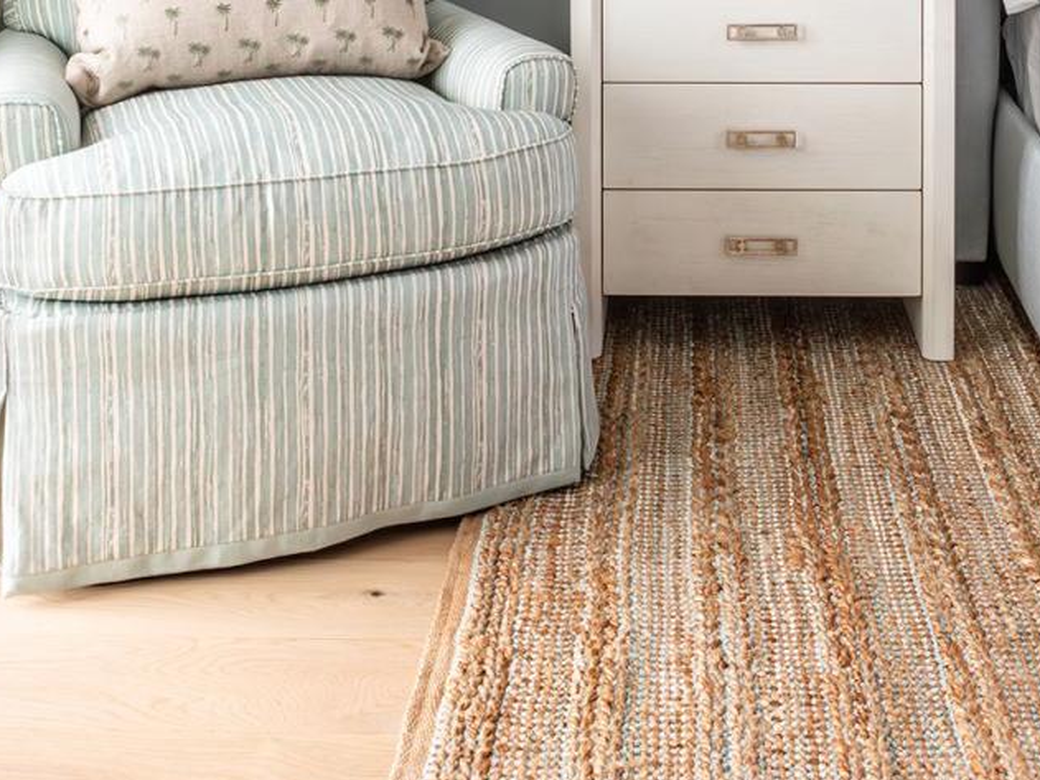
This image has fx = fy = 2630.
Which of the chair arm at (15, 109) and the nightstand drawer at (763, 241) is at the greater distance from the camera? Tell me briefly.
I think the nightstand drawer.
Find the depth of the chair seat cushion at (274, 192). [meters] Tell me briefly.
3.2 metres, roughly.
Between the chair arm at (15, 109) and the nightstand drawer at (763, 241), how far is it (meters)? Tell me briefly.
Around 1.3 metres, point to point.
What's the depth to the spot at pixel (246, 216) (meters)? Tell me briefly.
The camera is 3.2 metres from the spot at pixel (246, 216).
How far into the scene is the spot at pixel (607, 675), counting from the camera (meters)? Tell me briefly.
Its depth is about 3.0 metres.
how far is the spot at pixel (915, 538) from the chair seat cushion at (274, 192) in real life
[meters] Tell me briefly.
My estimate is 0.9 metres.
Give the 3D distance separating the spot at pixel (246, 216) and the spot at pixel (607, 675). [meters] Tell me briefly.
About 0.7 metres, straight-line.
